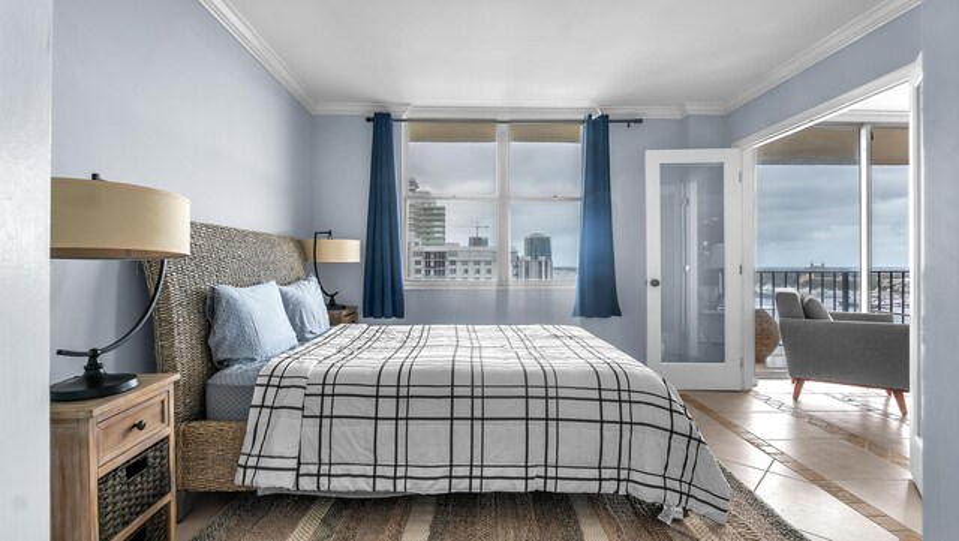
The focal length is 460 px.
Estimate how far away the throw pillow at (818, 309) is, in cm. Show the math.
Endpoints: (802, 299), (832, 319)
Physical size ≈ 30.2 cm
Size in the image = √((832 - 802)² + (319 - 299)²) = 36 px
Distance from the camera = focal length × physical size / size in the image = 460 × 30.2 / 36 = 385.9 cm
